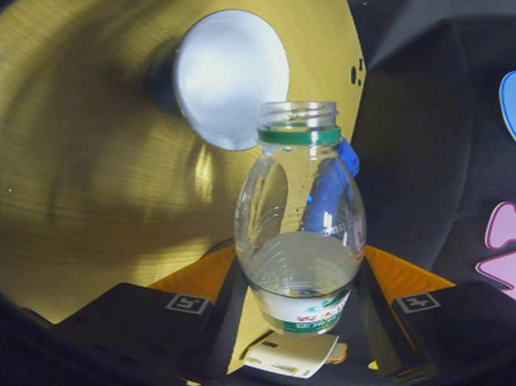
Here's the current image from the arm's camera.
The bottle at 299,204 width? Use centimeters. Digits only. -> 6
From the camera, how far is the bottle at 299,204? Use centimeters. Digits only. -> 10
